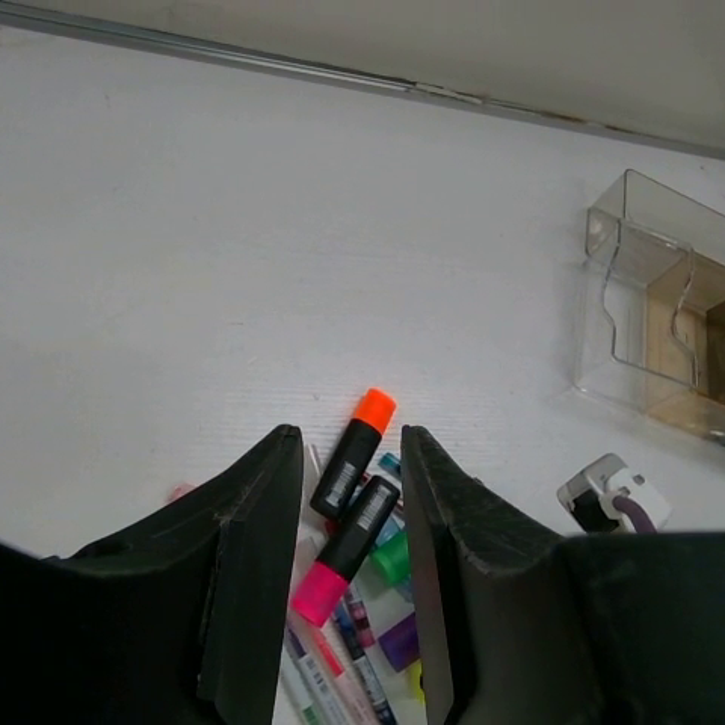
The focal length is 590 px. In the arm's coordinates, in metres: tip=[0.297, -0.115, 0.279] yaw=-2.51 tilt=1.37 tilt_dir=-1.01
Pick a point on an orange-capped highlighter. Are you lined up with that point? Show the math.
Orange-capped highlighter: at (357, 446)
Spot straight below the gripper: (234, 576)
Gap right in the image ≈ 0.075 m
Gap up in the image ≈ 0.088 m
Image right, in the arm's axes = (cos(yaw), sin(yaw)) = (cos(-2.51), sin(-2.51)) = (-0.807, -0.590)
Image up, in the arm's axes = (-sin(yaw), cos(yaw)) = (0.590, -0.807)
Move = gap right × image right + gap up × image up = 0.075 × (-0.807, -0.590) + 0.088 × (0.590, -0.807) = (-0.009, -0.115) m
Target = tip + move = (0.297, -0.115) + (-0.009, -0.115) = (0.288, -0.230) m
Length of the move = √((-0.009)² + (-0.115)²) = 0.115 m
Lined up (within 0.02 m)? 0.115 ≥ 0.02, so no
